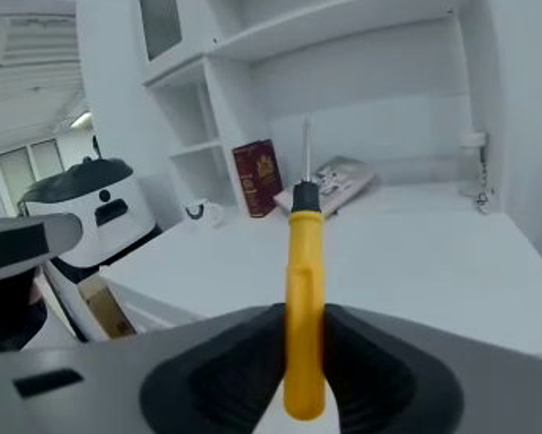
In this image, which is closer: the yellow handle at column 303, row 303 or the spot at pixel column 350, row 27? yellow handle at column 303, row 303
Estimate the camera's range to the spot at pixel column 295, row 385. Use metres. 0.099
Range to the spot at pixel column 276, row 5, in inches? 24.8
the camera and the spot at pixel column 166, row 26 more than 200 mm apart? yes
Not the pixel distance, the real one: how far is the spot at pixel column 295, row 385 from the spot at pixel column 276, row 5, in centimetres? 95.5
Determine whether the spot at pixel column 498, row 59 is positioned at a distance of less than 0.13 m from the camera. no
